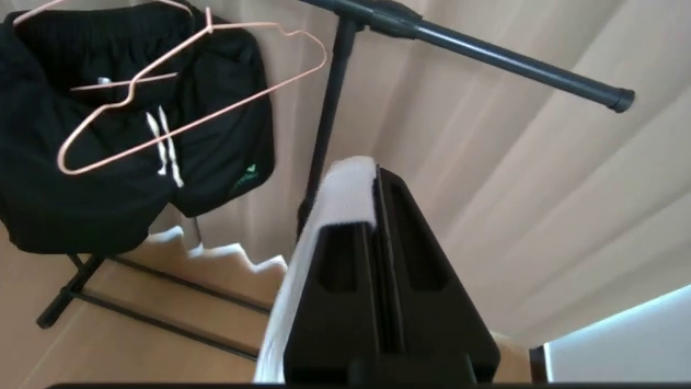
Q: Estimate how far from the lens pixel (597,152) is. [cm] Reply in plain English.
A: The distance between the lens and pixel (597,152) is 72.6 cm.
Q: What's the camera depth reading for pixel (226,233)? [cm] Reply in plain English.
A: The camera sees pixel (226,233) at a depth of 136.9 cm.
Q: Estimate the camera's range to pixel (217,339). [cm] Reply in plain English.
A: Pixel (217,339) lies at roughly 125.6 cm from the camera.
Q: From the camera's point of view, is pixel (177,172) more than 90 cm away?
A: no
